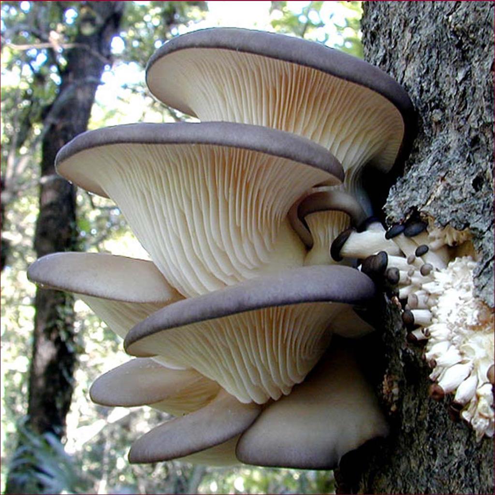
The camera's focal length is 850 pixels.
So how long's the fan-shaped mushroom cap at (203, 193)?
116 mm
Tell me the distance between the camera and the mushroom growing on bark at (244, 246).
353 mm
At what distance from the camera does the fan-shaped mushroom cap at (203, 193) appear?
345 mm
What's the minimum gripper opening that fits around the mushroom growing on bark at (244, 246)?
162 mm
